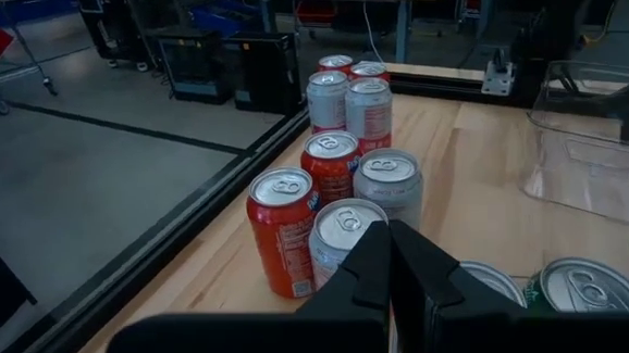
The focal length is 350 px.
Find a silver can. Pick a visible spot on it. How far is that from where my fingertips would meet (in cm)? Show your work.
Where the fingertips would meet: at (383, 238), depth ≈ 11.0 cm
Silver can: at (387, 178), depth ≈ 30.7 cm
Forward = object depth - fingertip depth = 30.7 - 11.0 = 19.7 cm
Right of the fingertips ≈ 2.2 cm
Down from the fingertips ≈ -1.8 cm
Total distance = √(forward² + right² + down²) = √(19.7² + 2.2² + (-1.8)²) = 19.9 cm
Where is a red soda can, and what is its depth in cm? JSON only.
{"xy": [332, 63], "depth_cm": 55.6}
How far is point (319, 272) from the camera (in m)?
0.265
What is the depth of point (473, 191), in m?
0.476
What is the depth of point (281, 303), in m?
0.349
